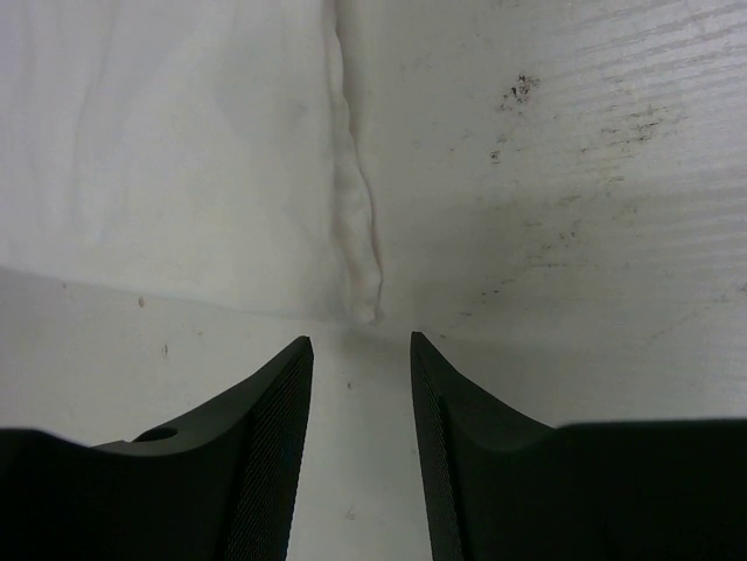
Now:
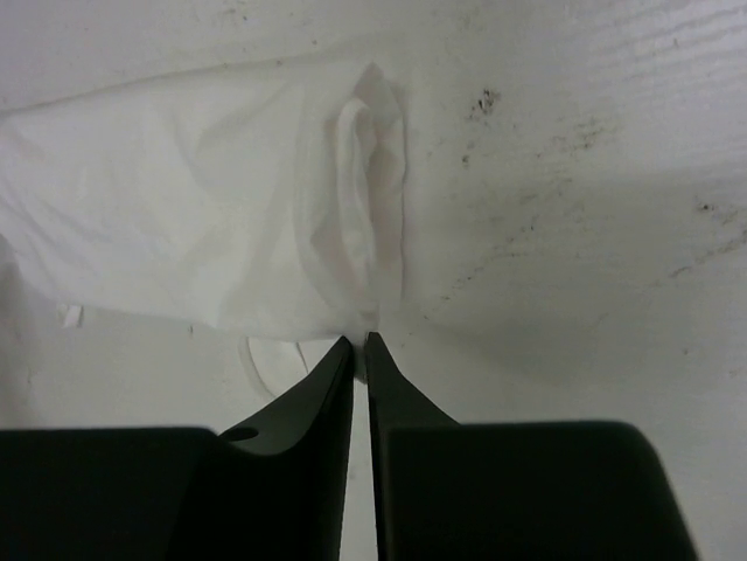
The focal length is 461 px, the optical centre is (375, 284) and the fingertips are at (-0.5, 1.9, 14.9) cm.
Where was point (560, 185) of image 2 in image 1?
[609, 184]
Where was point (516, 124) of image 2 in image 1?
[557, 115]
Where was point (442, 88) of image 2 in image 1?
[469, 73]
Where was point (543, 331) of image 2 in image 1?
[584, 352]
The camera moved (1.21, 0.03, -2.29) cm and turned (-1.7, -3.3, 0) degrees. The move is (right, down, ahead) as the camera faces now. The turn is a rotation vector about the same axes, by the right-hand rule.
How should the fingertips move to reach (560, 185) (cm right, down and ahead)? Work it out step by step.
In image 1: (609, 184)
Lens distortion: small
Without the rotation = (609, 184) rotated by (1.7, 3.3, 0) degrees = (645, 166)
Disparity in x = 645 - 560 = 85 px
Pixels from centre = 645 - 375 = 270 px
Depth = (focal length · move right - pixels from centre · move ahead) / disparity = (461 · 1.21 - 270 · (-2.29)) / 85 = (557.81 - (-618.3)) / 85 = 1176.11 / 85 = 13.8 cm
Right of the camera = (x - centre x) · depth / focal length = (560 - 375) · 13.8 / 461 = 5.5 cm
Down from the camera = (y - centre y) · depth / focal length = (185 - 284) · 13.8 / 461 = -3.0 cm
Offset = (right, down, depth) - fingertips = (5.5, -3.0, 13.8) - (-0.5, 1.9, 14.9) = (6.0, -4.9, -1.1) cm
If I closed now, would that point be between the fingertips? no
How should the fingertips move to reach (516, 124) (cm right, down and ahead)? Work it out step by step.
In image 1: (557, 115)
Lens distortion: small
Without the rotation = (557, 115) rotated by (1.7, 3.3, 0) degrees = (591, 95)
Disparity in x = 591 - 516 = 75 px
Pixels from centre = 591 - 375 = 216 px
Depth = (focal length · move right - pixels from centre · move ahead) / disparity = (461 · 1.21 - 216 · (-2.29)) / 75 = (557.81 - (-494.64)) / 75 = 1052.45 / 75 = 14.0 cm
Right of the camera = (x - centre x) · depth / focal length = (516 - 375) · 14.0 / 461 = 4.3 cm
Down from the camera = (y - centre y) · depth / focal length = (124 - 284) · 14.0 / 461 = -4.9 cm
Offset = (right, down, depth) - fingertips = (4.3, -4.9, 14.0) - (-0.5, 1.9, 14.9) = (4.8, -6.8, -0.9) cm
If I closed now, would that point be between the fingertips? no
